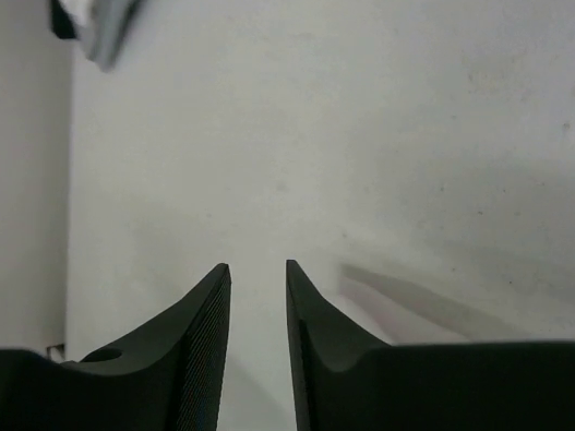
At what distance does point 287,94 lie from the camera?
0.823 ft

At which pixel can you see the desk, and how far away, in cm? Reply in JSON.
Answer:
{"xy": [411, 114], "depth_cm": 19.5}

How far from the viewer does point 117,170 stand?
1.400 feet

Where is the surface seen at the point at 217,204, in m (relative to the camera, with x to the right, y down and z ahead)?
(-0.050, -0.008, 0.305)

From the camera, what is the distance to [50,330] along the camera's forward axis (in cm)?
63.7

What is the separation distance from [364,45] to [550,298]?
5.44 inches

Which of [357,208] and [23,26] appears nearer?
[357,208]

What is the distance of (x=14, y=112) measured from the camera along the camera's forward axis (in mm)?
541

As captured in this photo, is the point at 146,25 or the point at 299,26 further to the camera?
the point at 146,25

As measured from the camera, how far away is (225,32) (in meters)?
0.291

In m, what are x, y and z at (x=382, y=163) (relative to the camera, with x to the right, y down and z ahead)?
(0.045, -0.025, 0.208)

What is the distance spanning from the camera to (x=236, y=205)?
28.9 centimetres

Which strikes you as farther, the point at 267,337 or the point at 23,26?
the point at 23,26

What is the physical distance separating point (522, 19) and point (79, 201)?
49.5cm

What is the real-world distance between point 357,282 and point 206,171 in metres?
0.147

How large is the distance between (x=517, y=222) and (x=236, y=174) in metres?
0.175

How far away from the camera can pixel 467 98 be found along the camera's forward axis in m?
0.178

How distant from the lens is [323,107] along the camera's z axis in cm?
23.2
